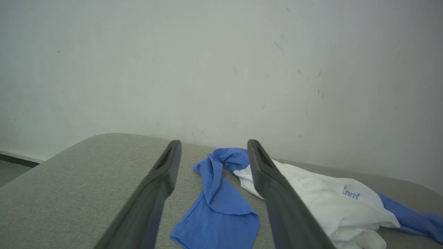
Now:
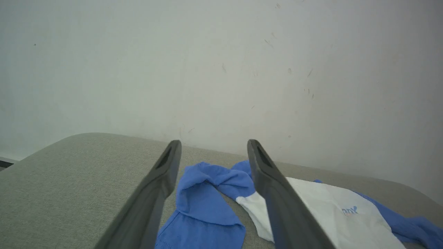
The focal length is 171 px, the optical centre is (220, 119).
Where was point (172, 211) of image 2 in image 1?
[192, 202]
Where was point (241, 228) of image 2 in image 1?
[255, 217]
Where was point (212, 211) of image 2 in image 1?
[228, 202]
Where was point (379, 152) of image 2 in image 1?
[388, 150]
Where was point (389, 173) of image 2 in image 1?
[399, 171]
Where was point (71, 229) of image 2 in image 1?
[104, 217]
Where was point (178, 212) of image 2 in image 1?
[199, 200]
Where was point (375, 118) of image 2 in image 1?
[383, 116]
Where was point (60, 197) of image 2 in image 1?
[91, 190]
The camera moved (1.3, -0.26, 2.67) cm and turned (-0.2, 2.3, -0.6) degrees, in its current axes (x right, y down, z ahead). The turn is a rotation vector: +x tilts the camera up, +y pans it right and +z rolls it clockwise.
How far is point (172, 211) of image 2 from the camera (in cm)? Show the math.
Match in image 1: (192, 202)
Lens distortion: small
Corrected for the turn = (192, 202) rotated by (0.2, -2.3, 0.6) degrees = (184, 202)
Disparity in x = 184 - 172 = 12 px
Pixels from centre = 184 - 220 = -36 px
Depth = (focal length · move right - pixels from centre · move ahead) / disparity = (171 · 1.3 - (-36) · 2.67) / 12 = (222.3 - (-96.12)) / 12 = 318.42 / 12 = 26.5 cm
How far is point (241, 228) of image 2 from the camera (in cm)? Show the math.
Match in image 1: (255, 217)
Lens distortion: small
Corrected for the turn = (255, 217) rotated by (0.2, -2.3, 0.6) degrees = (247, 216)
Disparity in y = 216 - 228 = -12 px
Pixels from centre = 216 - 119 = 97 px
Depth = (focal length · move down - pixels from centre · move ahead) / disparity = (171 · (-0.26) - 97 · 2.67) / (-12) = (-44.46 - 258.99) / (-12) = -303.45 / (-12) = 25.3 cm
